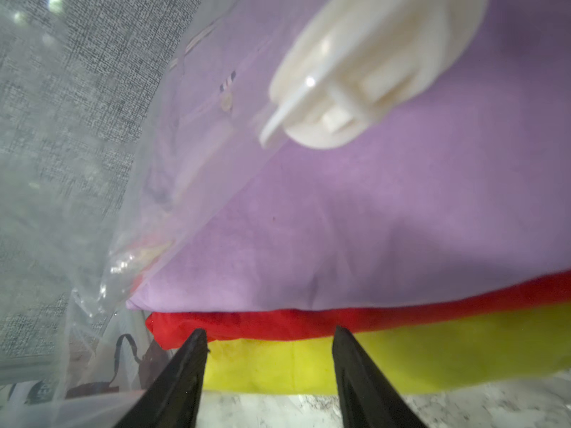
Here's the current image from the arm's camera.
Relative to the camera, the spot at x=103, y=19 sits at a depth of 13.9 inches.
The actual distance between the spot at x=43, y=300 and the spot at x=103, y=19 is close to 20.5 inches.
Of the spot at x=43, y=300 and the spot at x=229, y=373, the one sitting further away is the spot at x=43, y=300.
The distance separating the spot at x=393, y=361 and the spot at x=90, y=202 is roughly 21.9 inches.
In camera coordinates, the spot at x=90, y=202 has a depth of 17.7 inches.
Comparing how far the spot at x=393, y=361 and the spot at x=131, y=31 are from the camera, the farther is the spot at x=131, y=31.
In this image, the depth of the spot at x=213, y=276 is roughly 5.5 inches.
